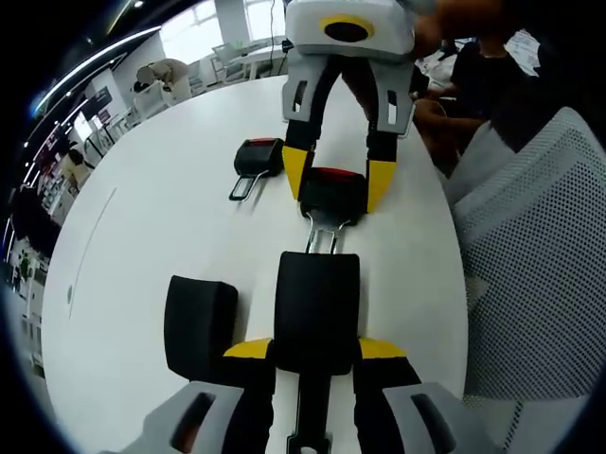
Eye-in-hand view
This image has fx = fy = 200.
Question: Compare the depth of the surface at column 384, row 219 and the surface at column 424, row 346; which is closer to the camera? Reply in plain English.
Answer: The surface at column 424, row 346 is closer.

Question: does the surface at column 245, row 128 exceed 0.1 metres in distance from the camera
Answer: Yes.

Question: I'm wondering how far the surface at column 245, row 128 is from the surface at column 276, row 149. Reply in plain English.
Answer: Around 0.122 metres.

Question: Depth reading at the surface at column 211, row 259? Reply in plain English.
Answer: Close to 0.163 metres.

Question: How far from the camera would you say the surface at column 348, row 137 is? Reply in plain English.
Answer: That's 0.231 metres.

Question: What's the depth of the surface at column 276, row 149 in this frame? Reply in plain English.
Answer: Maybe 0.196 metres.

Question: Tell me the distance between the camera and the surface at column 258, row 222. Reply in plain English.
Answer: The depth is 0.177 metres.

